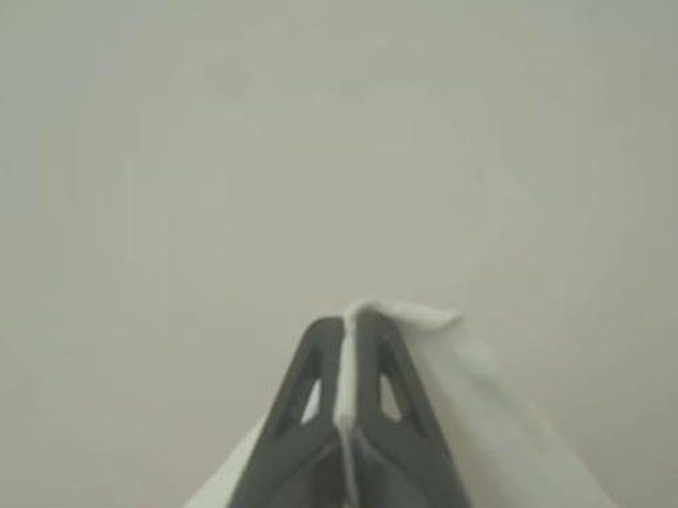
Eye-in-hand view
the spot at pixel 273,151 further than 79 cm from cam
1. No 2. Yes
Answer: 1
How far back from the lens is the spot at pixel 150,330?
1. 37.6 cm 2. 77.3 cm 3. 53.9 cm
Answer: 1
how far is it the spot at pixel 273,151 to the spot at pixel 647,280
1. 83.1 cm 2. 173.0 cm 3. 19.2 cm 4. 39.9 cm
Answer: 3
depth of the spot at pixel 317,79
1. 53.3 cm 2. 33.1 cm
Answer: 2
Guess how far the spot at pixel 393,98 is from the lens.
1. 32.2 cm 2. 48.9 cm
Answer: 1
